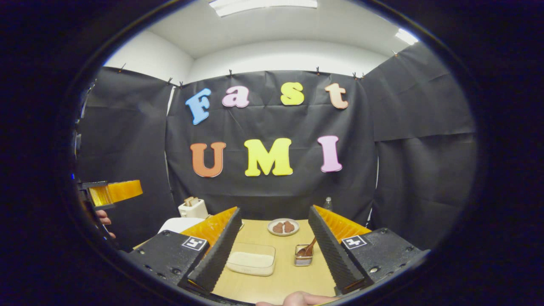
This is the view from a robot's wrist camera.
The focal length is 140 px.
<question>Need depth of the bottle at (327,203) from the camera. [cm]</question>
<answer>74.0 centimetres.</answer>
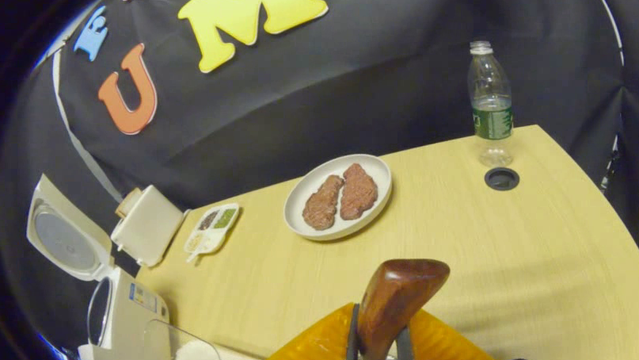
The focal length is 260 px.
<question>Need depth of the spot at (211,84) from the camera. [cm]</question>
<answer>57.7 centimetres.</answer>
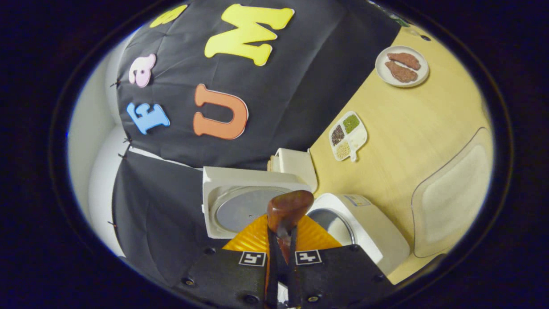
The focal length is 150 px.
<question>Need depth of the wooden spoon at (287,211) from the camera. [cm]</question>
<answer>9.0 centimetres.</answer>
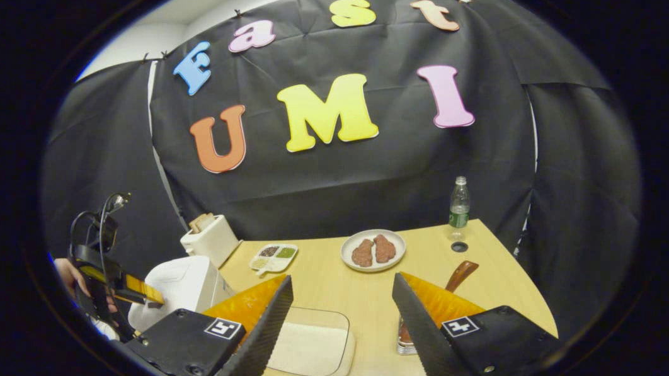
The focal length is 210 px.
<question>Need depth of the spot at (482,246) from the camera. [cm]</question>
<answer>45.1 centimetres.</answer>
